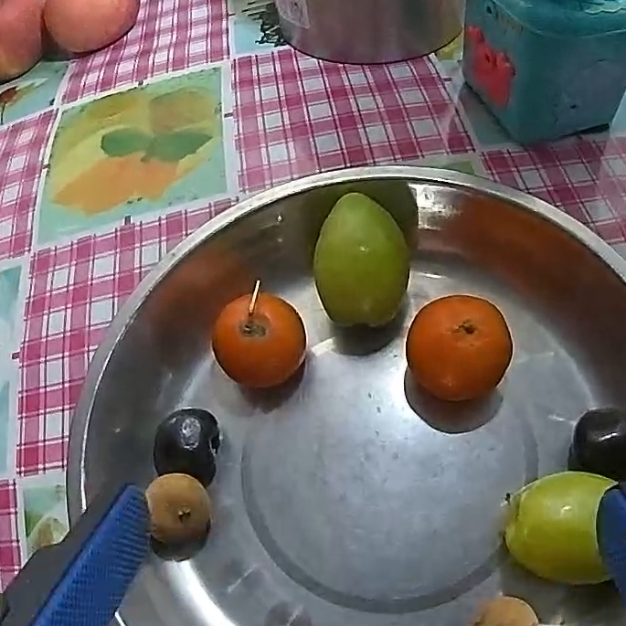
Sweeping your eyes left to right across the picture, which one do you see second, the green round fruit @ (552, 515) or the green pear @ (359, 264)?
A) the green round fruit B) the green pear
A)
Reading the image line by line, starting at the top like a page of text, which of the green pear or the dark fruit @ (186, 441) comes later?
A) the dark fruit B) the green pear
A)
What sign is the green round fruit @ (552, 515)'s horizontal offset from centre if leftward counts as positive, positive or negative?
A) negative B) positive
A)
Would 'it's to the right of the dark fruit @ (186, 441)' be a correct hint for locating the green pear in this photo?
A) no B) yes
B)
Does a leftward nudge carry the dark fruit @ (186, 441) toward the centre or away from the centre of the image?
A) toward the centre B) away from the centre
B)
